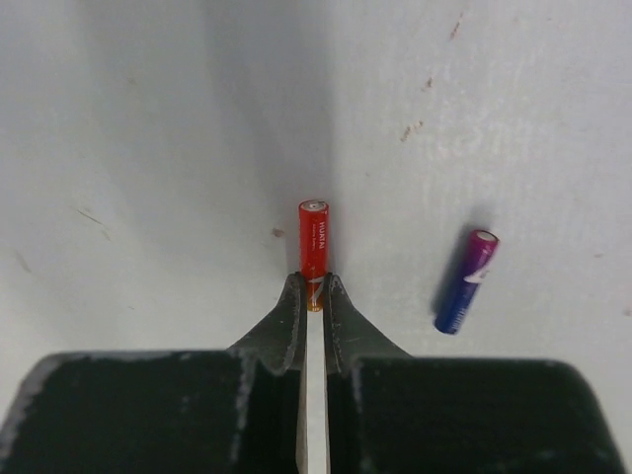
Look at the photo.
How far back from the lens is the surface at <39, 69>?
A. 25.7 centimetres B. 11.7 centimetres
Answer: B.
Say how far the surface at <170, 82> is from the surface at <486, 137>.
A. 21.3 centimetres B. 10.0 centimetres
Answer: B.
I want to know how far the surface at <575, 284> is from the camera.
A. 26.0 centimetres B. 14.9 centimetres C. 45.5 centimetres
Answer: B.
